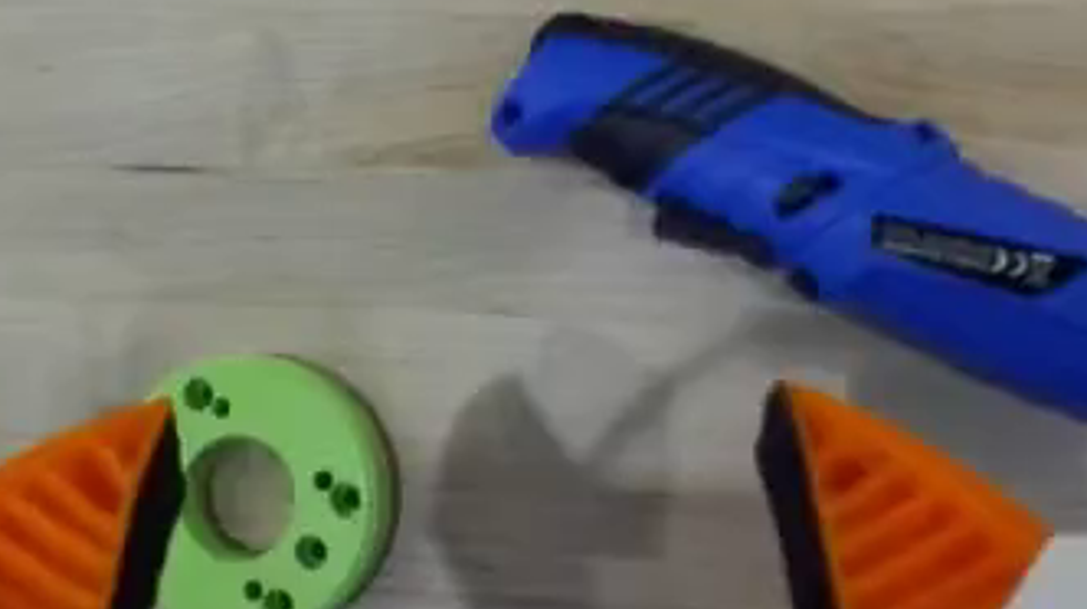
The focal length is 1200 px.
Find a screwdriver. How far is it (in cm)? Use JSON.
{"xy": [869, 221], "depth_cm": 30.4}
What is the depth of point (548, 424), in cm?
36.5
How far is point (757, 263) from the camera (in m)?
0.33
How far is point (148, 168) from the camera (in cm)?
40.3
